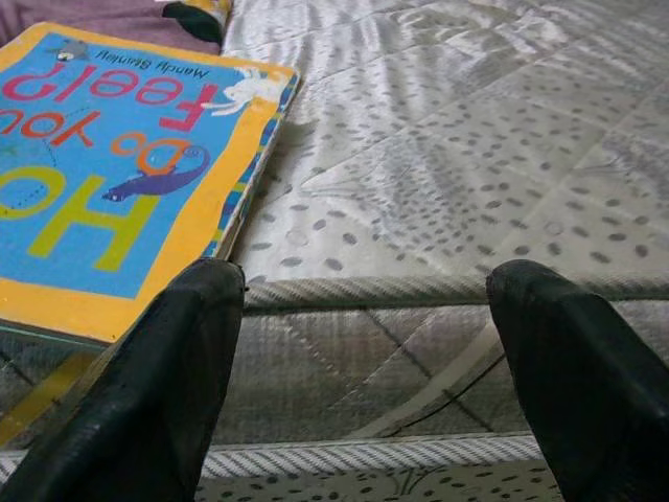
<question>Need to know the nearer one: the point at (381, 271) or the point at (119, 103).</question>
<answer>Going with the point at (381, 271).</answer>
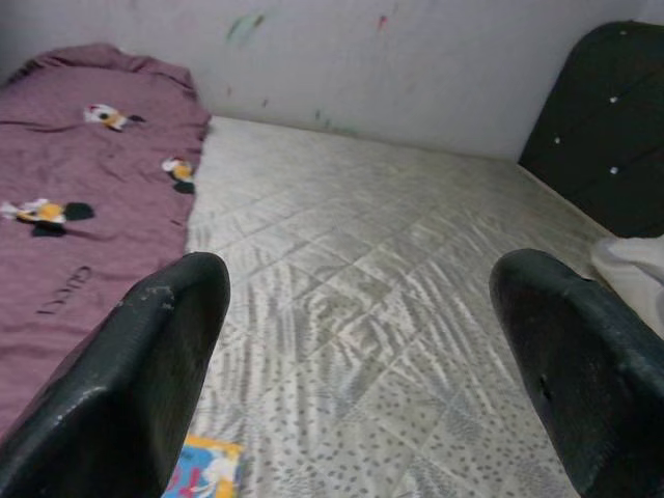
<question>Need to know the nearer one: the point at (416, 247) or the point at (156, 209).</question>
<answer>Going with the point at (156, 209).</answer>
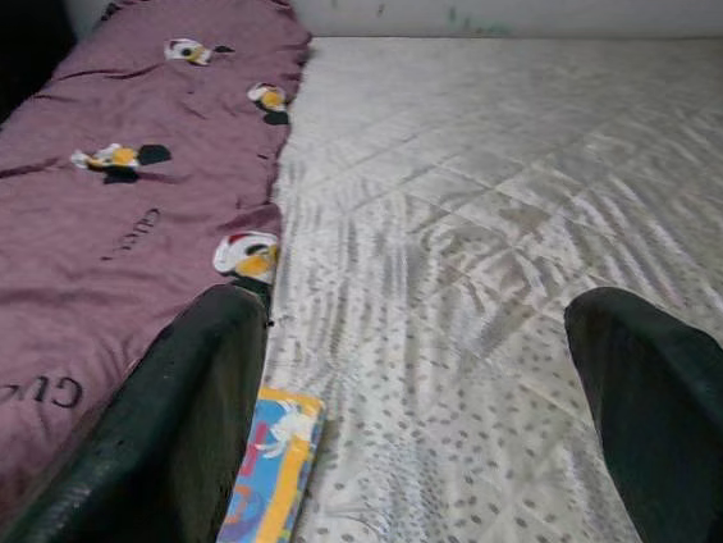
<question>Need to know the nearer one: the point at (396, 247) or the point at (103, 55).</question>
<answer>Going with the point at (396, 247).</answer>
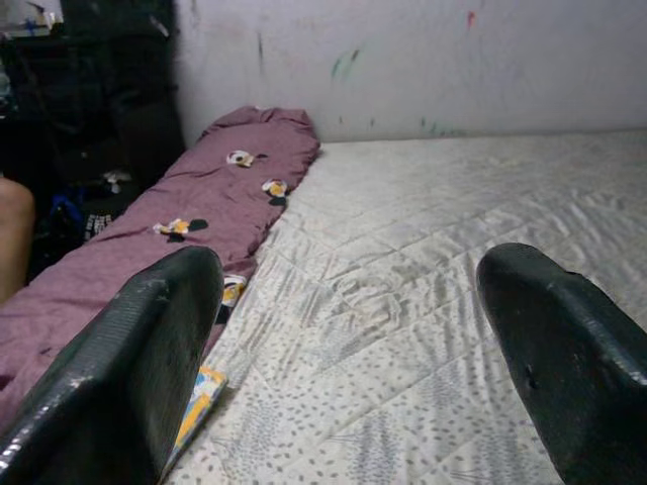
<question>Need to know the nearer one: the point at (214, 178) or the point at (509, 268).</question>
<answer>Going with the point at (509, 268).</answer>
